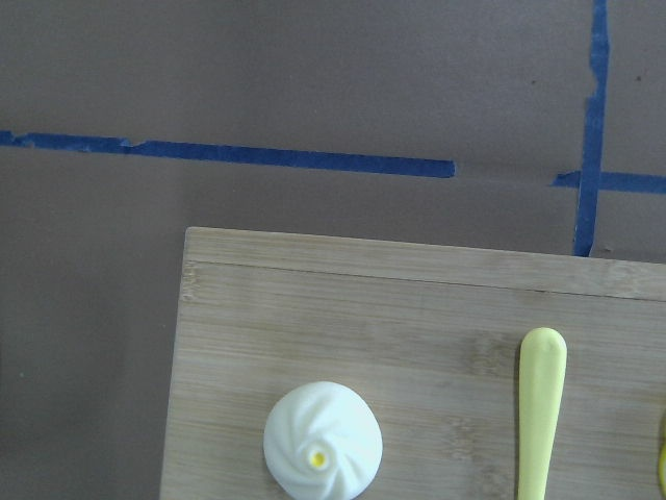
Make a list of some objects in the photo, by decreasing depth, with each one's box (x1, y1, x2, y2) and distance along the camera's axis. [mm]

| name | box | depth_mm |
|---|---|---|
| blue tape | [0, 131, 456, 178] | 282 |
| blue tape | [573, 0, 610, 256] | 262 |
| blue tape | [550, 171, 666, 195] | 261 |
| wooden cutting board | [161, 228, 666, 500] | 252 |
| yellow-green plastic handle | [517, 328, 567, 500] | 236 |
| white swirled object | [263, 381, 383, 500] | 222 |

